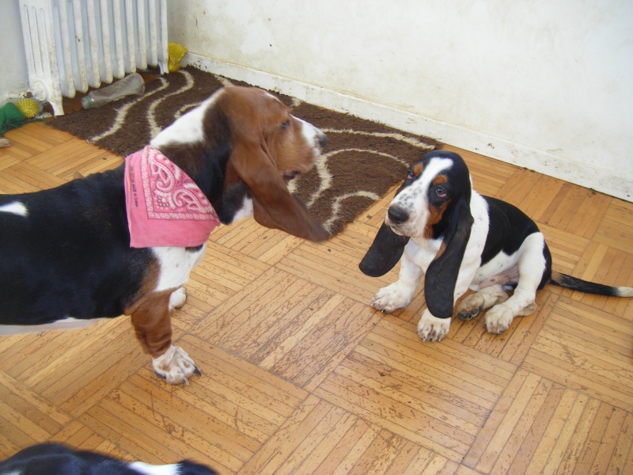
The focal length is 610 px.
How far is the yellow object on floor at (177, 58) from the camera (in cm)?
463.3
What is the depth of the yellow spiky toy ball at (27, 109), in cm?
384.6
